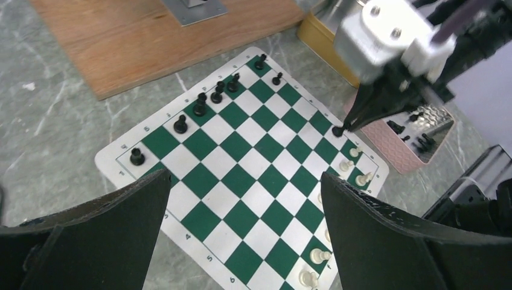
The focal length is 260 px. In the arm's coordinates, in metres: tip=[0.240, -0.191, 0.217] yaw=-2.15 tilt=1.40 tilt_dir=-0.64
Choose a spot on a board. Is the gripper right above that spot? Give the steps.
Board: at (251, 155)
Spot straight below the gripper: (194, 234)
Error right in the picture ≈ 0.070 m
Error up in the picture ≈ 0.116 m
Picture right, in the arm's axes = (cos(yaw), sin(yaw)) = (cos(-2.15), sin(-2.15)) = (-0.547, -0.837)
Picture up, in the arm's axes = (-sin(yaw), cos(yaw)) = (0.837, -0.547)
Move = error right × picture right + error up × picture up = 0.070 × (-0.547, -0.837) + 0.116 × (0.837, -0.547) = (0.059, -0.122) m
Goal = tip + move = (0.240, -0.191) + (0.059, -0.122) = (0.299, -0.313) m
Length of the move = √(0.059² + (-0.122)²) = 0.136 m
Lined up (within 0.02 m)? 0.136 ≥ 0.02, so no
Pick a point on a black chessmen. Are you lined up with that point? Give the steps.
Black chessmen: at (137, 158)
Spot straight below the gripper: (194, 234)
Error right in the picture ≈ -0.079 m
Error up in the picture ≈ 0.079 m
Picture right, in the arm's axes = (cos(yaw), sin(yaw)) = (cos(-2.15), sin(-2.15)) = (-0.547, -0.837)
Picture up, in the arm's axes = (-sin(yaw), cos(yaw)) = (0.837, -0.547)
Move = error right × picture right + error up × picture up = -0.079 × (-0.547, -0.837) + 0.079 × (0.837, -0.547) = (0.109, 0.023) m
Goal = tip + move = (0.240, -0.191) + (0.109, 0.023) = (0.349, -0.168) m
Length of the move = √(0.109² + 0.023²) = 0.111 m
Lined up (within 0.02 m)? 0.111 ≥ 0.02, so no
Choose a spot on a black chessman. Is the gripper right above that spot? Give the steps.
Black chessman: at (200, 107)
Spot straight below the gripper: (194, 234)
Error right in the picture ≈ -0.015 m, ignoring height (the point only appears right of the landing spot because of the viewpoint)
Error up in the picture ≈ 0.172 m
Picture right, in the arm's axes = (cos(yaw), sin(yaw)) = (cos(-2.15), sin(-2.15)) = (-0.547, -0.837)
Picture up, in the arm's axes = (-sin(yaw), cos(yaw)) = (0.837, -0.547)
Move = error right × picture right + error up × picture up = -0.015 × (-0.547, -0.837) + 0.172 × (0.837, -0.547) = (0.152, -0.082) m
Goal = tip + move = (0.240, -0.191) + (0.152, -0.082) = (0.392, -0.273) m
Length of the move = √(0.152² + (-0.082)²) = 0.173 m
Lined up (within 0.02 m)? 0.173 ≥ 0.02, so no
